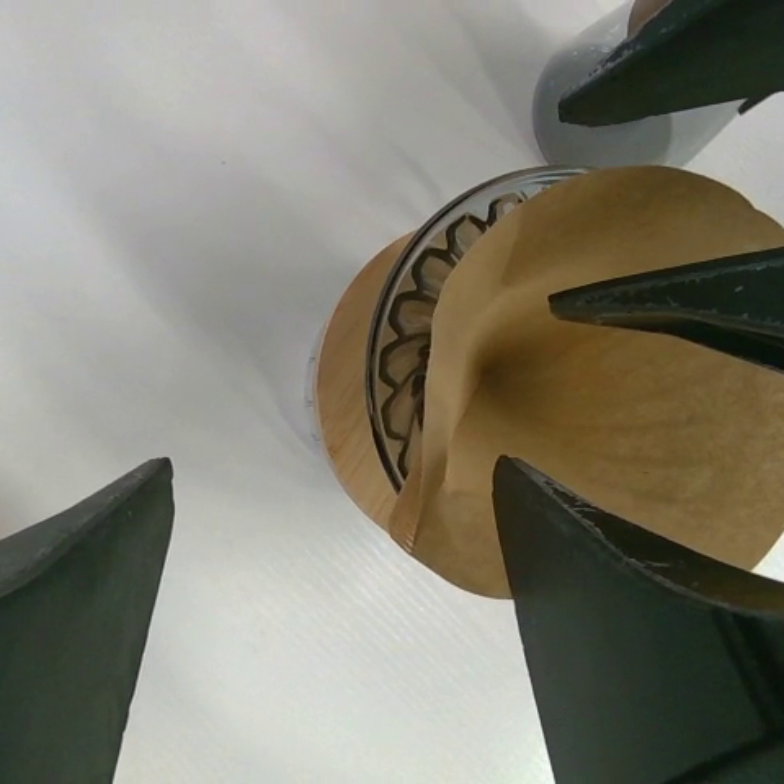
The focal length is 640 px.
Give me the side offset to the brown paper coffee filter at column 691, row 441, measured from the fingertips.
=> 10.1 centimeters to the right
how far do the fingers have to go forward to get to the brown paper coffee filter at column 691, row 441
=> roughly 2.3 centimeters
